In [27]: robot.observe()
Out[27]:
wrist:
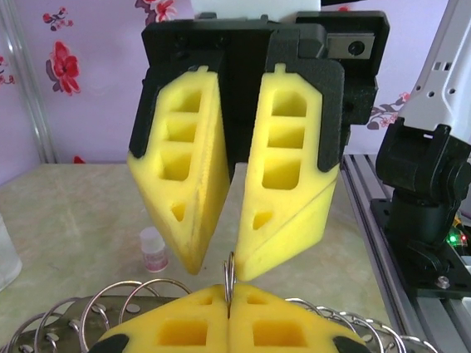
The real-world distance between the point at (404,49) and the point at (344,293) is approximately 496 millimetres.
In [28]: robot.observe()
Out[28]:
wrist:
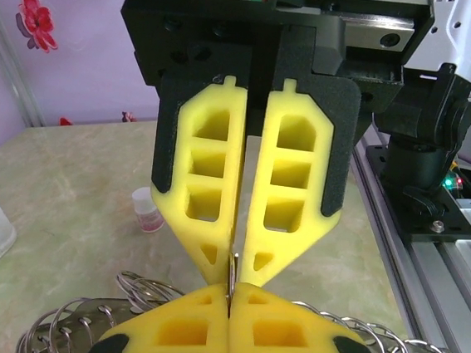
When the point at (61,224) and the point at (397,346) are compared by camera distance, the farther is the point at (61,224).
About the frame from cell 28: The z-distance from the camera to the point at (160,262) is 354 millimetres.
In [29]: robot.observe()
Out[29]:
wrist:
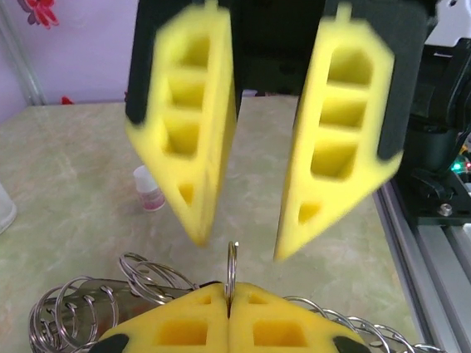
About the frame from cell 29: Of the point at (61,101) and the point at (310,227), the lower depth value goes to the point at (310,227).
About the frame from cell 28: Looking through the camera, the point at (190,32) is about 105 millimetres away.
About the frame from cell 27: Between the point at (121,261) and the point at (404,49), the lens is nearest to the point at (121,261).
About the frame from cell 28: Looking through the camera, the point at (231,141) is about 97 millimetres away.
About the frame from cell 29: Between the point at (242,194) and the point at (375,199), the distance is 157 millimetres.
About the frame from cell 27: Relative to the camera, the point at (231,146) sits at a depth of 157 millimetres.
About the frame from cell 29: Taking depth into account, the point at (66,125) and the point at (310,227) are 669 millimetres apart.
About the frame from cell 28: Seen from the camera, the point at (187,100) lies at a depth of 99 millimetres.
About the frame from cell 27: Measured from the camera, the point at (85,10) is 684 millimetres away.
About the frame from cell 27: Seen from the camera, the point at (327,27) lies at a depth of 130 millimetres.
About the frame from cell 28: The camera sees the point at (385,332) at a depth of 258 millimetres.
